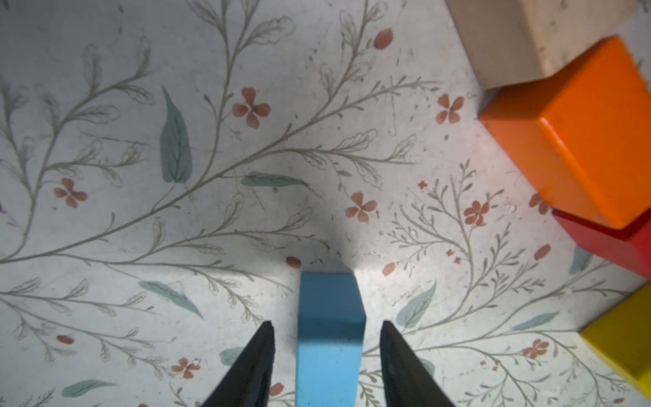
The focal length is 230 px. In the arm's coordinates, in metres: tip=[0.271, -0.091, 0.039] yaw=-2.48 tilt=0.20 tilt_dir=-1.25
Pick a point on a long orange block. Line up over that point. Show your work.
Long orange block: pixel (568, 123)
Spot straight below the gripper: (325, 332)
Gap right in the picture ≈ 0.079 m
Gap up in the picture ≈ 0.077 m
Picture right, in the arm's axes = (cos(yaw), sin(yaw)) = (cos(-2.48), sin(-2.48)) = (-0.789, -0.614)
Picture up, in the arm's axes = (-sin(yaw), cos(yaw)) = (0.614, -0.789)
Move = gap right × picture right + gap up × picture up = 0.079 × (-0.789, -0.614) + 0.077 × (0.614, -0.789) = (-0.015, -0.109) m
Goal = tip + move = (0.271, -0.091) + (-0.015, -0.109) = (0.256, -0.200) m
Length of the move = √((-0.015)² + (-0.109)²) = 0.110 m
Already lined up (within 0.02 m)? 0.110 ≥ 0.02, so no
